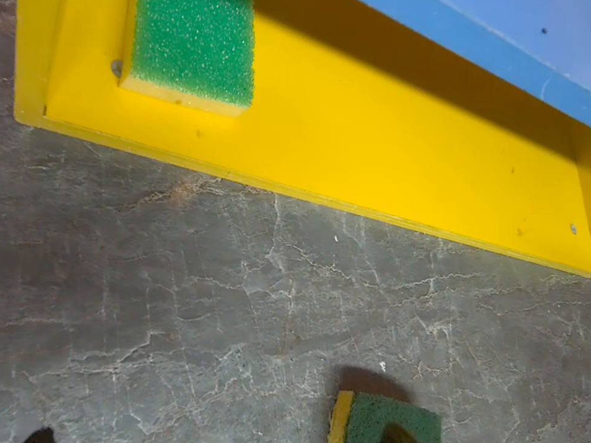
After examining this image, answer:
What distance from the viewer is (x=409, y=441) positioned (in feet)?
0.31

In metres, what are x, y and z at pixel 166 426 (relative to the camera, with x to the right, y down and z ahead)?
(-0.062, 0.091, 0.188)

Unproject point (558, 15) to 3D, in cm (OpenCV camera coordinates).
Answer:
(9.3, -7.0, 17.0)

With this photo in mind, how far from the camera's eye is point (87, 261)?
181 mm

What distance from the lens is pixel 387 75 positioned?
0.33 m

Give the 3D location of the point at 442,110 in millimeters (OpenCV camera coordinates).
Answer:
(113, -84, 361)

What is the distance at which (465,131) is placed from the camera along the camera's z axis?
1.224 feet

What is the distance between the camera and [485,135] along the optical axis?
0.39 m

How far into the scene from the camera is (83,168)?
189mm

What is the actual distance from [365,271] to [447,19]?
0.18 m

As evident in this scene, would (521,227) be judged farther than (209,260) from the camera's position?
Yes

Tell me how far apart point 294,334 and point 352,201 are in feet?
0.29

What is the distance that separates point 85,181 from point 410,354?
229mm

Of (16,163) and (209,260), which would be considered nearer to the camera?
(16,163)

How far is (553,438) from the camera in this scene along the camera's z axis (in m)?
0.37

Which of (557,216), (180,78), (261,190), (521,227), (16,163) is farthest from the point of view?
(557,216)

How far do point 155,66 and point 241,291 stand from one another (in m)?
0.12

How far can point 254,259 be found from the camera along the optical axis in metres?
0.24

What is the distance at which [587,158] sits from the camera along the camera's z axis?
18.57 inches

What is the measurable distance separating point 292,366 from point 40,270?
0.466 feet

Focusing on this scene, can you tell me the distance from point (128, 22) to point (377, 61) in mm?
192

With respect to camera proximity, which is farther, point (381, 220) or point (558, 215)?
point (558, 215)

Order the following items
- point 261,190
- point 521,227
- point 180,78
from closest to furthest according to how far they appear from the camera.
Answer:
point 180,78 → point 261,190 → point 521,227
